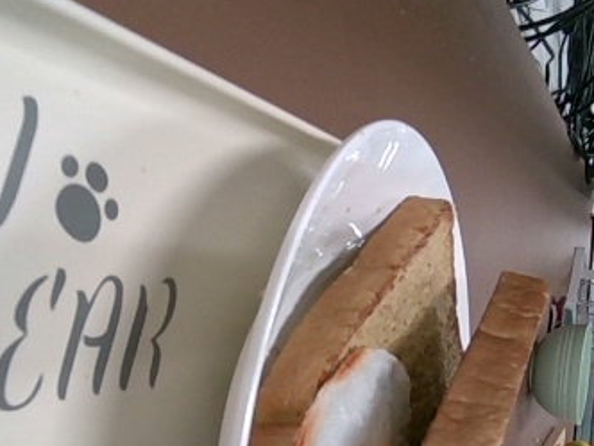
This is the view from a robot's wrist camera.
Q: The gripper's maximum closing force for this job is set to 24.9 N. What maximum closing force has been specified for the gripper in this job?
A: The maximum closing force specified for the gripper is 24.9 N.
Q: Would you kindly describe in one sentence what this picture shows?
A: The picture shows pieces of bread and a rounded white item with reddish-orange patches at or near a white dish, alongside a cream tray decorated with grey lettering and a paw print, with a pale green rounded object and dark cables to the right.
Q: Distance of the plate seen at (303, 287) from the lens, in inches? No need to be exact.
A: about 9 inches
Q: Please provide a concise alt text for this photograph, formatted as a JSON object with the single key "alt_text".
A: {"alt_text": "Bread on a white dish beside a cream surface with grey lettering and a paw print"}
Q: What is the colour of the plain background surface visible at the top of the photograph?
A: Brown
